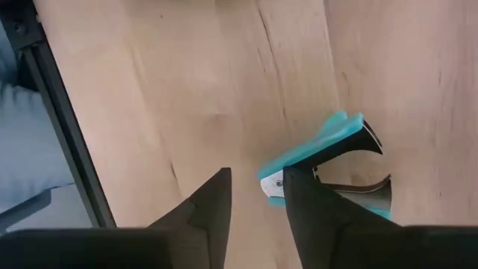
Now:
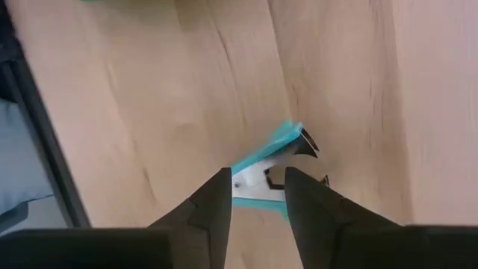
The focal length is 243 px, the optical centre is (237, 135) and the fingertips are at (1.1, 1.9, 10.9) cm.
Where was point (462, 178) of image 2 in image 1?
out of view
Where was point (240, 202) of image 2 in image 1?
[279, 203]
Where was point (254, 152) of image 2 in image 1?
[295, 148]
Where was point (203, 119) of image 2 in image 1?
[237, 110]
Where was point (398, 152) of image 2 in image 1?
[472, 151]
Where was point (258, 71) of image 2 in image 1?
[304, 56]
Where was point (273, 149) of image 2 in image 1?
[327, 143]
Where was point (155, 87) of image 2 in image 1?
[184, 75]
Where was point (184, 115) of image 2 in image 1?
[216, 105]
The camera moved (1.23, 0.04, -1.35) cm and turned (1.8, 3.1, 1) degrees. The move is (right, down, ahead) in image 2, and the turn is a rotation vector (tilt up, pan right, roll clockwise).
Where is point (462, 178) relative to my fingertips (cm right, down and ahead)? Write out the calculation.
In image 1: out of view, so can't triangulate
Estimated depth ≈ 11.6 cm
Right of the camera ≈ 10.9 cm
Down from the camera ≈ 2.1 cm
From the fingertips = (right, down, depth) − fingertips = (10.9, 2.1, 11.6) − (1.1, 1.9, 10.9) = (9.8, 0.2, 0.7) cm
Between the fingers? no
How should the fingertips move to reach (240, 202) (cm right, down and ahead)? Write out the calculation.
In image 1: (279, 203)
Lens distortion: small
Without the rotation = (279, 203) rotated by (-1.8, -3.1, -1) degrees = (267, 210)
Parallax in x = 267 − 240 = 27 px
Pixels from centre = 267 − 237 = 30 px
Depth = (focal length × move right − pixels from centre × move ahead) / parallax = (243 × 1.23 − 30 × (-1.35)) / 27 = (298.89 − (-40.5)) / 27 = 339.39 / 27 = 12.6 cm
Right of the camera = (x − centre x) × depth / focal length = (240 − 237) × 12.6 / 243 = 0.2 cm
Down from the camera = (y − centre y) × depth / focal length = (202 − 135) × 12.6 / 243 = 3.5 cm
From the fingertips = (right, down, depth) − fingertips = (0.2, 3.5, 12.6) − (1.1, 1.9, 10.9) = (-0.9, 1.6, 1.7) cm
Between the fingers? no
